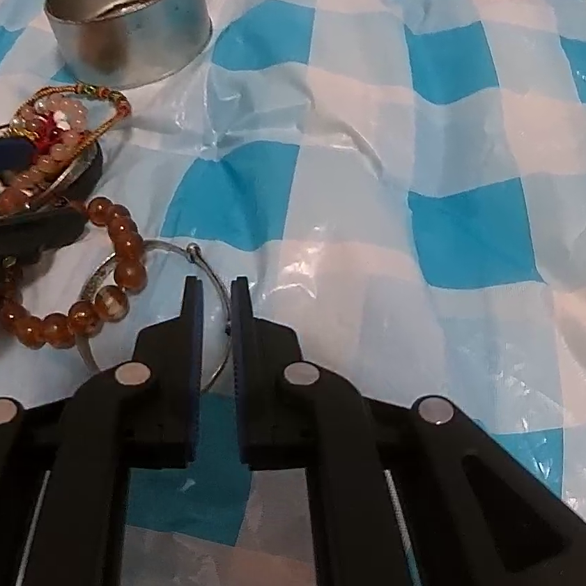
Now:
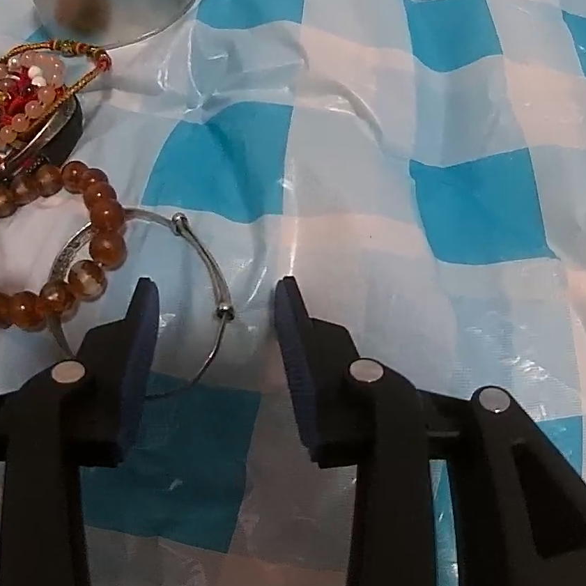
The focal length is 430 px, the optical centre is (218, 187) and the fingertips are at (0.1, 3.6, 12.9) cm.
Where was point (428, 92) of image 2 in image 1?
[427, 125]
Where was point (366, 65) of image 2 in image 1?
[369, 102]
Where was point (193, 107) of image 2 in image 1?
[208, 145]
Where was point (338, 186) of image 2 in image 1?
[339, 218]
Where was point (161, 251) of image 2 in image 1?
[177, 277]
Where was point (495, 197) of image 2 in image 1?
[488, 224]
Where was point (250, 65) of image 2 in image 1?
[261, 105]
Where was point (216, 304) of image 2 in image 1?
[225, 322]
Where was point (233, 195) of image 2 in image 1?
[242, 226]
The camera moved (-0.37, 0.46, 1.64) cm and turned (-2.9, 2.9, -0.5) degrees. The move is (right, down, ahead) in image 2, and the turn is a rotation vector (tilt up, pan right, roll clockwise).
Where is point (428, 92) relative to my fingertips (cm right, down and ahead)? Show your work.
In image 1: (427, 125)
Lens distortion: noticeable, but triangulation still works here
Corrected for the turn = (427, 125) rotated by (2.9, -2.9, 0.5) degrees = (403, 106)
Disparity in x = 403 − 428 = -25 px
Pixels from centre = 403 − 218 = 185 px
Depth = (focal length × move right − pixels from centre × move ahead) / disparity = (430 × (-0.37) − 185 × 1.64) / (-25) = (-159.1 − 303.4) / (-25) = -462.5 / (-25) = 18.5 cm
Right of the camera ≈ 10.1 cm
Down from the camera ≈ -4.6 cm
Offset = (right, down, depth) − fingertips = (10.1, -4.6, 18.5) − (0.1, 3.6, 12.9) = (10.0, -8.2, 5.6) cm
Between the fingers? no
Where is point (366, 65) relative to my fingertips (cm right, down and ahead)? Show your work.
In image 1: (369, 102)
Lens distortion: too large to triangulate
Estimated depth ≈ 17.9 cm
Right of the camera ≈ 6.7 cm
Down from the camera ≈ -5.5 cm
Offset = (right, down, depth) − fingertips = (6.7, -5.5, 17.9) − (0.1, 3.6, 12.9) = (6.6, -9.1, 5.0) cm
Between the fingers? no
